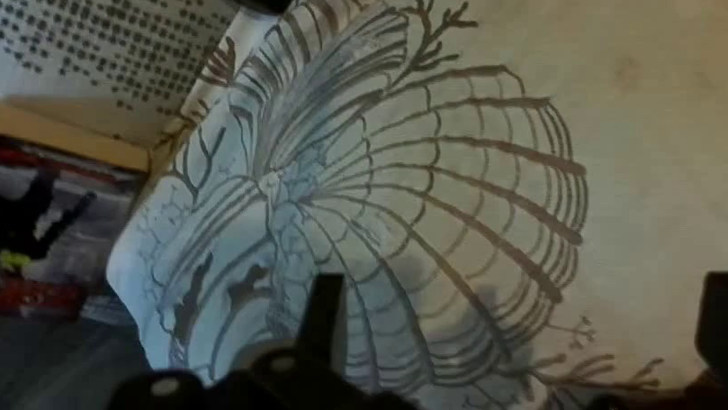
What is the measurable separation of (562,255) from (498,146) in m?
0.059

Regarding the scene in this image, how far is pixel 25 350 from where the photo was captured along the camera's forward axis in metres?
0.749

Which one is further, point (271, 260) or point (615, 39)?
point (271, 260)

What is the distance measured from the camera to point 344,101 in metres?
0.360

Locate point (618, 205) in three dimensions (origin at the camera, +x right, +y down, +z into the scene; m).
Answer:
(0.113, 0.000, 0.286)

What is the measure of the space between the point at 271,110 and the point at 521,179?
0.176 metres

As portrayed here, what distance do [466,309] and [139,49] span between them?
0.294m

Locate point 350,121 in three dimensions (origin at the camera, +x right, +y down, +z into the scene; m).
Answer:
(-0.007, -0.044, 0.353)

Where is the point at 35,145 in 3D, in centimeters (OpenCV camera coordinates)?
(-21.7, -3.9, 45.3)

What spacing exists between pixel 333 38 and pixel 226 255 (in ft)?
0.491

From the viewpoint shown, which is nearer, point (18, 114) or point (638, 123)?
point (638, 123)

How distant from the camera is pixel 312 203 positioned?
35.2cm

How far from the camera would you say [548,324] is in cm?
29.8

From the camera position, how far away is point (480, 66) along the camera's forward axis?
0.325 m

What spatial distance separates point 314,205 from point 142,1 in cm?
19.8

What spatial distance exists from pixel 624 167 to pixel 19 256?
1.409 feet

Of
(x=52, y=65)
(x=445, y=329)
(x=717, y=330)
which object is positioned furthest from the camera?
(x=52, y=65)

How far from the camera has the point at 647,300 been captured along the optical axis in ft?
0.946

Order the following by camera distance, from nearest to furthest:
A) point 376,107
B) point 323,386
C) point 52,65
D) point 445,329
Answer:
point 323,386 < point 445,329 < point 376,107 < point 52,65

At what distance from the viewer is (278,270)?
35.6 centimetres

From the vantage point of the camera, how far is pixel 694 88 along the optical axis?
28.1cm

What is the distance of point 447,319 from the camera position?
30.7 centimetres
